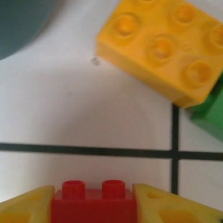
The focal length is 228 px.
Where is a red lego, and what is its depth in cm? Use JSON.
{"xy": [94, 220], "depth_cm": 8.0}
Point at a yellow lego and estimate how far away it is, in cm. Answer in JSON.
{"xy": [169, 38], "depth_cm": 8.4}
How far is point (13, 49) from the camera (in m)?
0.094
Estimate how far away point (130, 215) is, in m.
0.080
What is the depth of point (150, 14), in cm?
8.6
